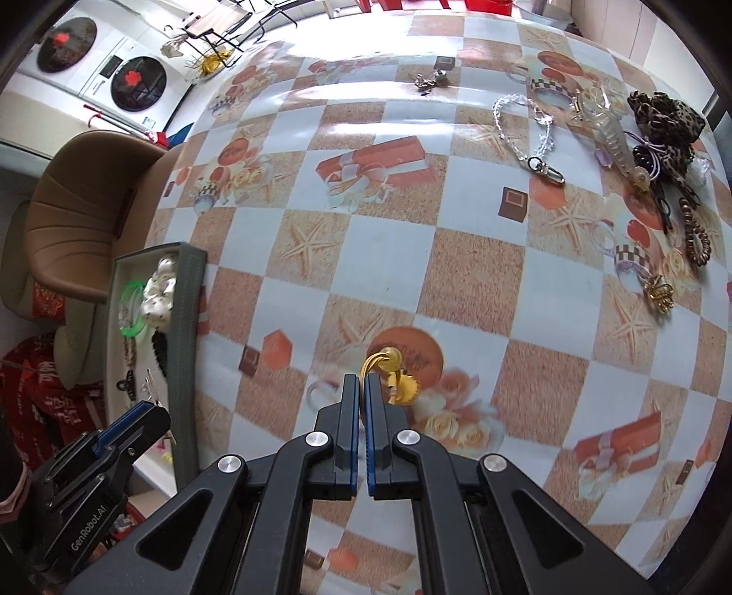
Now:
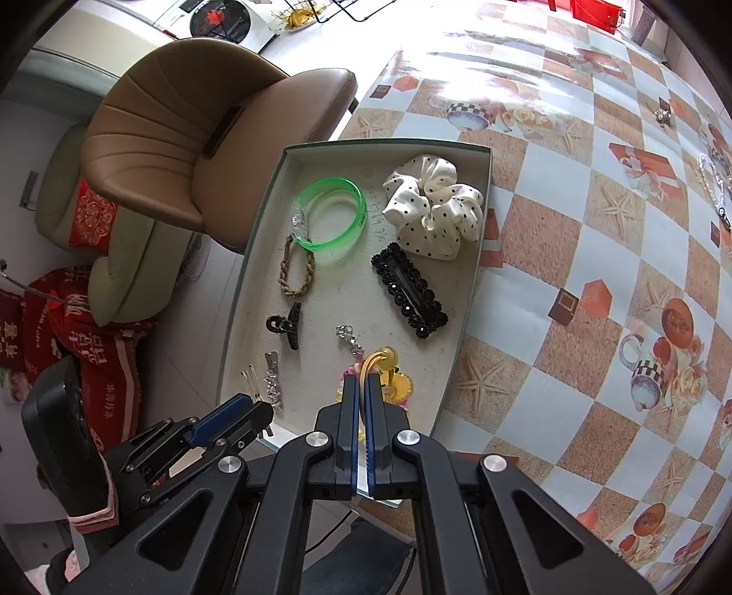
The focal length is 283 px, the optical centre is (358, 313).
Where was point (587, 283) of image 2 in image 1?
[266, 335]
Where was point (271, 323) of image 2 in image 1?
[120, 385]
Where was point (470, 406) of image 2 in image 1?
[209, 439]
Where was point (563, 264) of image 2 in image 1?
[246, 322]
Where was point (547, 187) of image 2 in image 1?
[240, 250]
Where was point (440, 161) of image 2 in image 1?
[163, 262]
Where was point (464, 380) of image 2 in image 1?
[201, 420]
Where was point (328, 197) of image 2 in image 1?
[139, 292]
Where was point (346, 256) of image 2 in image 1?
[145, 336]
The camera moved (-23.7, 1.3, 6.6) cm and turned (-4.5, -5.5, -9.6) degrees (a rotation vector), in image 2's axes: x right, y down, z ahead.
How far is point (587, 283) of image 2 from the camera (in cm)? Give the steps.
Same point in image 1: (266, 335)
Lens distortion: too large to triangulate
Depth ≈ 16.8 cm
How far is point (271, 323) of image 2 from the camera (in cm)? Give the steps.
Same point in image 1: (120, 385)
Lens distortion: too large to triangulate
Depth ≈ 25.1 cm
